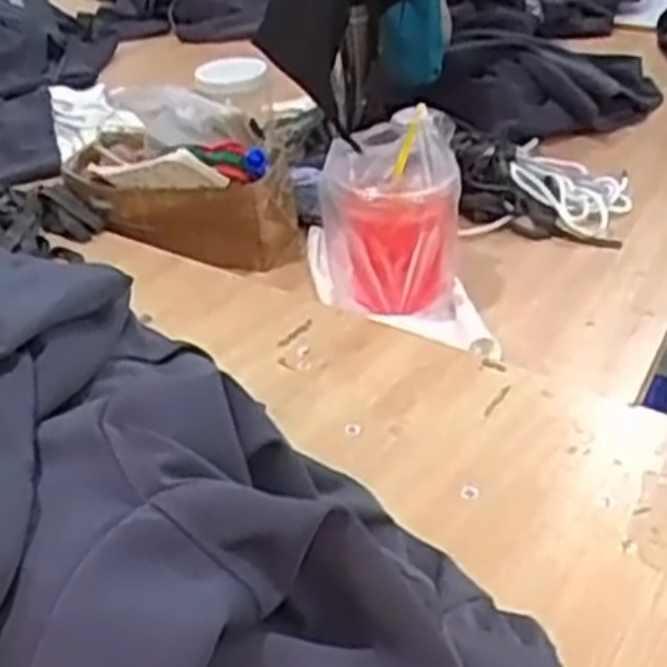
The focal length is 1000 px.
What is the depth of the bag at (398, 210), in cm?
97.2
